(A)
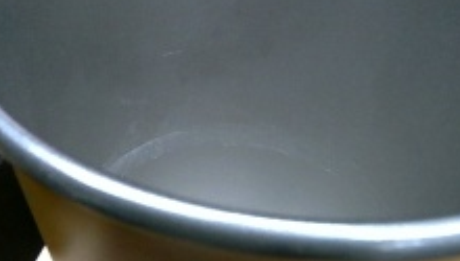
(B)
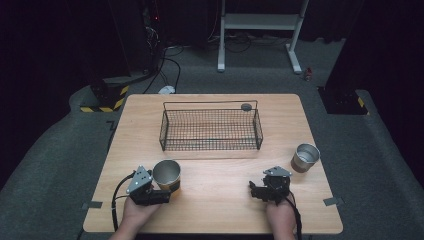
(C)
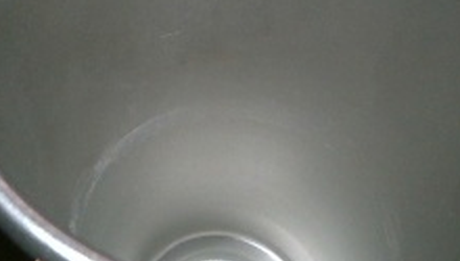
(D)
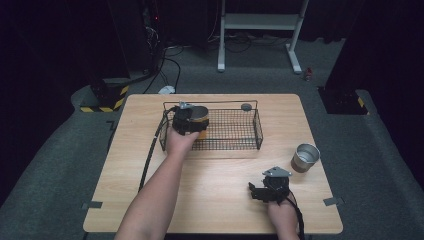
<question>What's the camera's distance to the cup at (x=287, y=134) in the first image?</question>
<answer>Around 111mm.</answer>
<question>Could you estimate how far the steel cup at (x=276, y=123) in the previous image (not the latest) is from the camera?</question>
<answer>The depth is 120mm.</answer>
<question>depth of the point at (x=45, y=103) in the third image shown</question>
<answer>Looks like 77mm.</answer>
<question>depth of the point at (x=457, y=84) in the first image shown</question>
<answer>The point at (x=457, y=84) in the first image shown sits about 75mm away.</answer>
